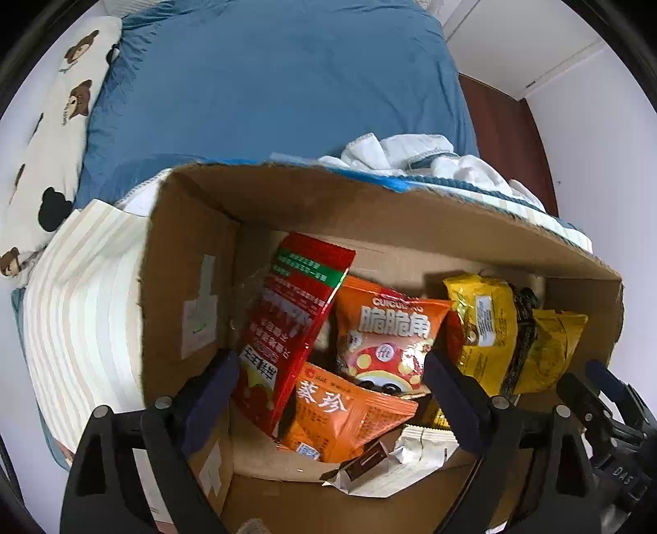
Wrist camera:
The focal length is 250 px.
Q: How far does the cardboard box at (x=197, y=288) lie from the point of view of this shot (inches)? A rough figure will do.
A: 5 inches
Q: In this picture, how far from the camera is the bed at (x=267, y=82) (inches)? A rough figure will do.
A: 18 inches
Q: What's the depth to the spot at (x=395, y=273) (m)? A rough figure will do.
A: 0.19 meters
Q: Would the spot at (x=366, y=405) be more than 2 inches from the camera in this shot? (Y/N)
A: Y
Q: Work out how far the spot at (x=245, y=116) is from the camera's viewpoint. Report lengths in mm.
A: 455 millimeters
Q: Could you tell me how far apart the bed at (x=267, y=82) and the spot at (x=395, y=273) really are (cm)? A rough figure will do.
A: 57 centimeters
